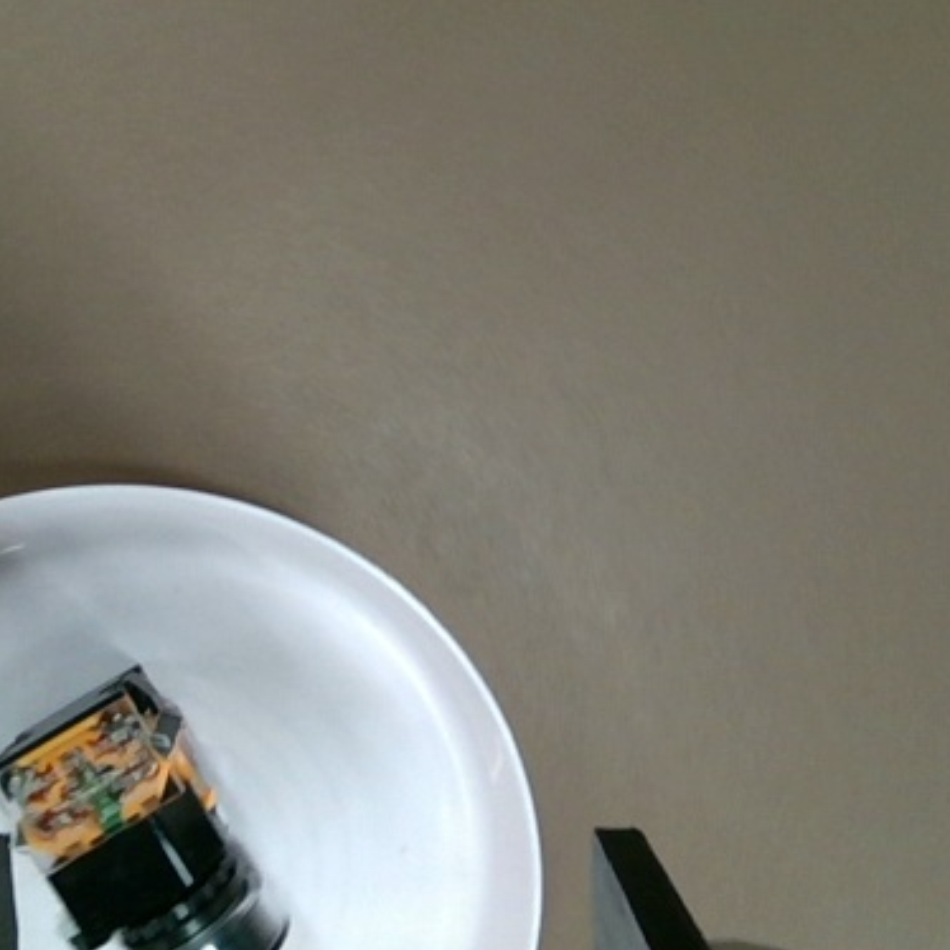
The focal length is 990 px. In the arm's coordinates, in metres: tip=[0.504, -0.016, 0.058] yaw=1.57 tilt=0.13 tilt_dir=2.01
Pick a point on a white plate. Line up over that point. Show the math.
White plate: at (351, 735)
Spot straight below the gripper: (285, 738)
Gap right in the image ≈ 0.015 m
Gap up in the image ≈ 0.000 m
Image right, in the arm's axes = (cos(yaw), sin(yaw)) = (cos(1.57), sin(1.57)) = (0.001, 1.000)
Image up, in the arm's axes = (-sin(yaw), cos(yaw)) = (-1.000, 0.001)
Move = gap right × image right + gap up × image up = 0.015 × (0.001, 1.000) + 0.000 × (-1.000, 0.001) = (0.000, 0.015) m
New position = tip + move = (0.504, -0.016) + (0.000, 0.015) = (0.504, -0.001) m
Length of the move = √(0.000² + 0.015²) = 0.015 m
Lined up to begin with (within 0.02 m)? 0.015 < 0.02, so yes
